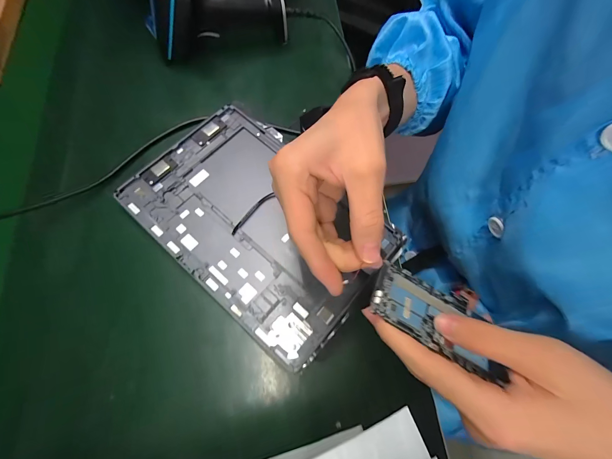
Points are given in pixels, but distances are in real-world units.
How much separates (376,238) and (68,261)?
302 mm

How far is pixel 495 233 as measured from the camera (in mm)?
254

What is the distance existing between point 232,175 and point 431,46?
23.4 cm

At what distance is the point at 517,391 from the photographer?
157 millimetres

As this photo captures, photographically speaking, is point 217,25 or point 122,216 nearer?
point 122,216

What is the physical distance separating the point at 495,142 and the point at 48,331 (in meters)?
0.434

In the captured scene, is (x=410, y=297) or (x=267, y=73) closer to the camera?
(x=410, y=297)

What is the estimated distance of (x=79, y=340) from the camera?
260mm

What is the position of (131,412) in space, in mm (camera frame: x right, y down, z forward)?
(-149, 156, 241)

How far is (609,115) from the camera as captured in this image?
6.10 inches

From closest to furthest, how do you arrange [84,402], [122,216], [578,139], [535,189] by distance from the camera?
[578,139], [535,189], [84,402], [122,216]

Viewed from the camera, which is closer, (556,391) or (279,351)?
(556,391)

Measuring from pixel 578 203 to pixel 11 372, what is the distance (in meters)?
0.450

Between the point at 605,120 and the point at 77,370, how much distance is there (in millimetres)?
422

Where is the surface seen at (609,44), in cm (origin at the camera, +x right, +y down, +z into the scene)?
(16.6, -10.1, 15.4)

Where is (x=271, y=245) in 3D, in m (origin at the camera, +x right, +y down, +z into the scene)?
(-0.035, 0.016, 0.283)

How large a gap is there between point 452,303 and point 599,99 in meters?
0.150

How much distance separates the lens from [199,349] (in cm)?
27.1

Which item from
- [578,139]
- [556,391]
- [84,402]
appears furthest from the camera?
[84,402]

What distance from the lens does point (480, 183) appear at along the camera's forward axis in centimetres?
26.1

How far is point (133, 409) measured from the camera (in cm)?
24.2

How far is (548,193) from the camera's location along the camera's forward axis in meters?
0.189

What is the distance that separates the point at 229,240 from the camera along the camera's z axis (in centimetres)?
28.3
